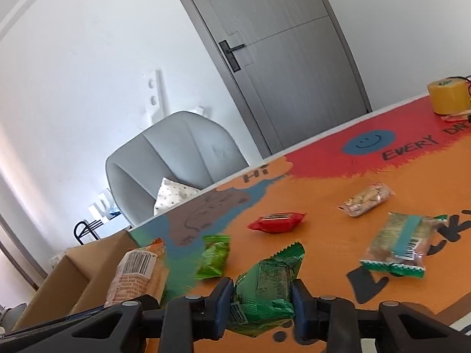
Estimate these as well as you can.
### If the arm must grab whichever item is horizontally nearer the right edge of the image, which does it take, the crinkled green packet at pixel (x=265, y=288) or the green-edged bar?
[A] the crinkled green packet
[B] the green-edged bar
B

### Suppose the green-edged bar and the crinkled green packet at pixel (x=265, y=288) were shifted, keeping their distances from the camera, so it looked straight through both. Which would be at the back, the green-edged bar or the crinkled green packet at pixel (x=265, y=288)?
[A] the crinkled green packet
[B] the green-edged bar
B

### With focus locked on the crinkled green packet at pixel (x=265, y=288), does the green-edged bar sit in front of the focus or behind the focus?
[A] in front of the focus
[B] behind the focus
B

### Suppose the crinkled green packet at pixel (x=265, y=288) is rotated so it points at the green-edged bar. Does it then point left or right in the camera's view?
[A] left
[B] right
B

